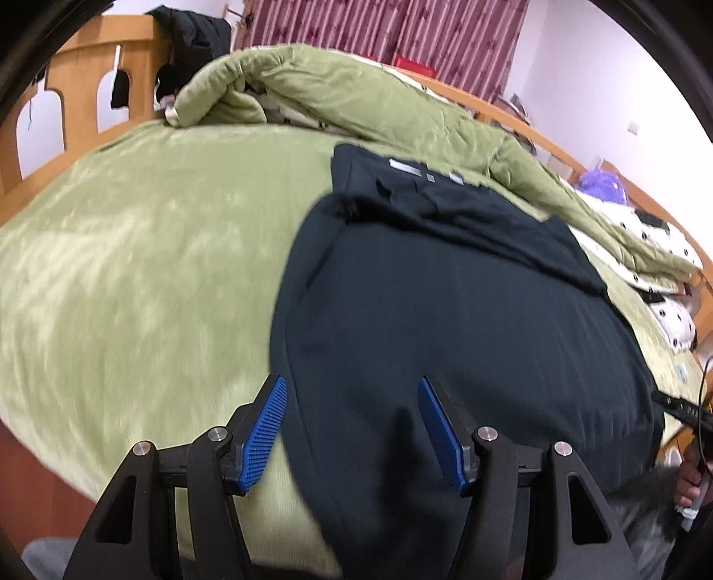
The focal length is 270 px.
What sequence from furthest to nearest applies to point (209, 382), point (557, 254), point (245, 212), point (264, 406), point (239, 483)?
point (557, 254) > point (245, 212) > point (209, 382) > point (264, 406) > point (239, 483)

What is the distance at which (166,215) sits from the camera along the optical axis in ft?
0.739

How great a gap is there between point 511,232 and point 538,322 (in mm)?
186

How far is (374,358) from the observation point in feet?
0.514

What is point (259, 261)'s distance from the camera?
0.205 m

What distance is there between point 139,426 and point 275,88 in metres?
0.736

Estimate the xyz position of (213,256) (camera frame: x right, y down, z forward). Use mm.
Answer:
(-111, -43, 197)

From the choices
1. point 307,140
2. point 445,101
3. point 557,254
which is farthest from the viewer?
point 445,101

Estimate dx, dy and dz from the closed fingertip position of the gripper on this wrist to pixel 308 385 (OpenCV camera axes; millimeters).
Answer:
(-22, 4, 6)

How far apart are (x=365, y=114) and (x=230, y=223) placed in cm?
53.6

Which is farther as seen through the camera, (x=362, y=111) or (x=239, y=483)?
(x=362, y=111)

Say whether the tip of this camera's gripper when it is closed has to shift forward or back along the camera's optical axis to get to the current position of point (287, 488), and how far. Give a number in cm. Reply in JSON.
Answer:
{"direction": "back", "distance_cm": 2.0}

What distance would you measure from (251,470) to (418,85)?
107.3 centimetres

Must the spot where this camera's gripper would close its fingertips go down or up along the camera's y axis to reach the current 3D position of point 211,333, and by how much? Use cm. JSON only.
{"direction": "up", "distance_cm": 2.1}

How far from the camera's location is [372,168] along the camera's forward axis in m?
0.374

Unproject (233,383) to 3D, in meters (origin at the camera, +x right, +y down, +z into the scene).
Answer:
(-0.065, 0.040, 0.137)

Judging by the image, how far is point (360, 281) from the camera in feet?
0.648

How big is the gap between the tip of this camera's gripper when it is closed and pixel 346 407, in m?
0.015

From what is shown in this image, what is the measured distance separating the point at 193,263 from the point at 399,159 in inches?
18.23

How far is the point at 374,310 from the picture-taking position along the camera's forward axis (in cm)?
18.2

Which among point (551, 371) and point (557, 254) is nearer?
point (551, 371)

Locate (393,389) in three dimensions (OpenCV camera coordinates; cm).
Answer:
(2.3, 4.3, 14.6)

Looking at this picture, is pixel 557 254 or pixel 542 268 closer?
pixel 542 268

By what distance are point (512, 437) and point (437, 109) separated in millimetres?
897

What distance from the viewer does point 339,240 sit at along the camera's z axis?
22.6 centimetres

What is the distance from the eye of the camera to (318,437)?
122mm

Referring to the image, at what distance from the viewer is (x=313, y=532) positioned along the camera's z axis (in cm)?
9.6
